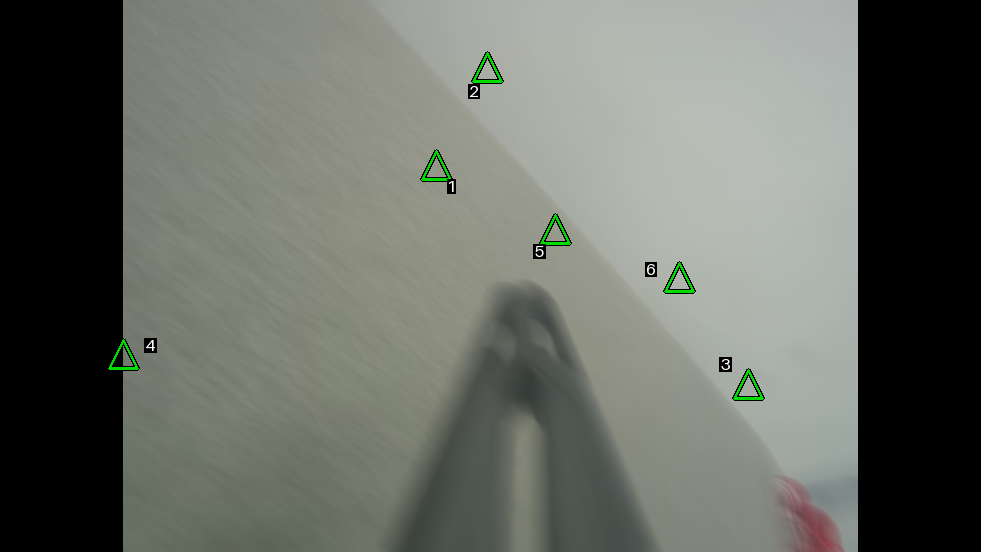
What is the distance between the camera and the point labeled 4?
roughly 5.5 in
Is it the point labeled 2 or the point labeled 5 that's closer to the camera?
the point labeled 5
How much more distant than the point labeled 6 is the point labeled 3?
roughly 4.3 in
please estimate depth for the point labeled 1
roughly 11.6 in
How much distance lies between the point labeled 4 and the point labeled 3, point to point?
roughly 38.4 in
